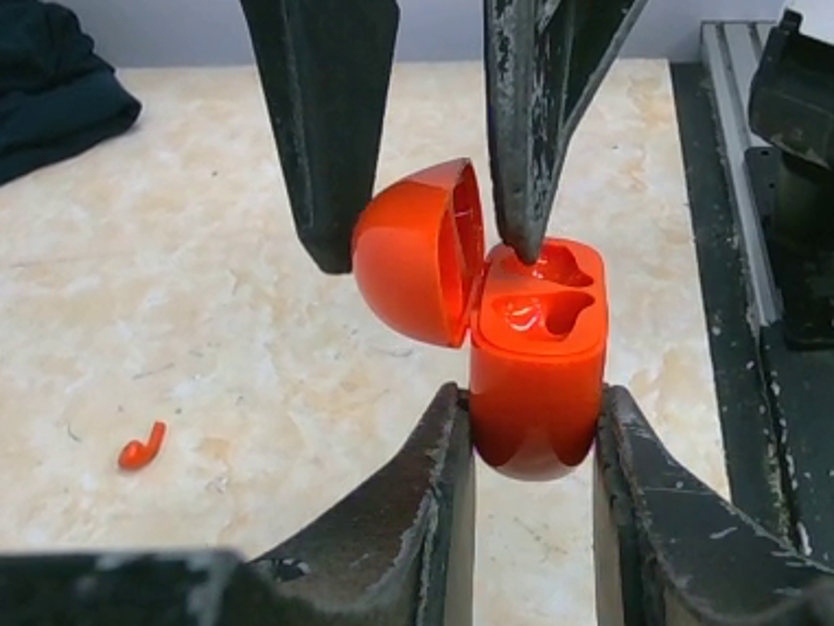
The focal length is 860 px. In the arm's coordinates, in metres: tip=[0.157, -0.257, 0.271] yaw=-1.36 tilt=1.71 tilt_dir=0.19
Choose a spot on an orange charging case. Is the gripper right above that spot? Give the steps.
Orange charging case: at (537, 364)
Spot straight below the gripper: (539, 409)
Offset right in the picture ≈ 0.003 m
Offset up in the picture ≈ -0.017 m, ignoring height (the point only appears above the landing spot because of the viewpoint)
Picture right, in the arm's axes = (cos(yaw), sin(yaw)) = (cos(-1.36), sin(-1.36)) = (0.209, -0.978)
Picture up, in the arm's axes = (-sin(yaw), cos(yaw)) = (0.978, 0.209)
Move = offset right * picture right + offset up * picture up = 0.003 * (0.209, -0.978) + (-0.017) * (0.978, 0.209) = (-0.016, -0.006) m
New position = tip + move = (0.157, -0.257) + (-0.016, -0.006) = (0.141, -0.263) m
Length of the move = sqrt((-0.016)^2 + (-0.006)^2) = 0.017 m
Lined up (within 0.02 m)? 0.017 < 0.02, so yes
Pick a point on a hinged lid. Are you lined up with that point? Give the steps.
Hinged lid: at (419, 250)
Spot straight below the gripper: (539, 409)
Offset right in the picture ≈ -0.012 m
Offset up in the picture ≈ -0.008 m, ignoring height (the point only appears above the landing spot because of the viewpoint)
Picture right, in the arm's axes = (cos(yaw), sin(yaw)) = (cos(-1.36), sin(-1.36)) = (0.209, -0.978)
Picture up, in the arm's axes = (-sin(yaw), cos(yaw)) = (0.978, 0.209)
Move = offset right * picture right + offset up * picture up = -0.012 * (0.209, -0.978) + (-0.008) * (0.978, 0.209) = (-0.010, 0.010) m
New position = tip + move = (0.157, -0.257) + (-0.010, 0.010) = (0.147, -0.247) m
Length of the move = sqrt((-0.010)^2 + 0.010^2) = 0.014 m
Lined up (within 0.02 m)? 0.014 < 0.02, so yes
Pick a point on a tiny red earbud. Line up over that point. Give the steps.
Tiny red earbud: at (143, 451)
Spot straight below the gripper: (539, 409)
Offset right in the picture ≈ -0.238 m
Offset up in the picture ≈ 0.185 m, ignoring height (the point only appears below the landing spot because of the viewpoint)
Picture right, in the arm's axes = (cos(yaw), sin(yaw)) = (cos(-1.36), sin(-1.36)) = (0.209, -0.978)
Picture up, in the arm's axes = (-sin(yaw), cos(yaw)) = (0.978, 0.209)
Move = offset right * picture right + offset up * picture up = -0.238 * (0.209, -0.978) + 0.185 * (0.978, 0.209) = (0.131, 0.271) m
New position = tip + move = (0.157, -0.257) + (0.131, 0.271) = (0.288, 0.014) m
Length of the move = sqrt(0.131^2 + 0.271^2) = 0.301 m
Lined up already (within 0.02 m)? 0.301 >= 0.02, so no
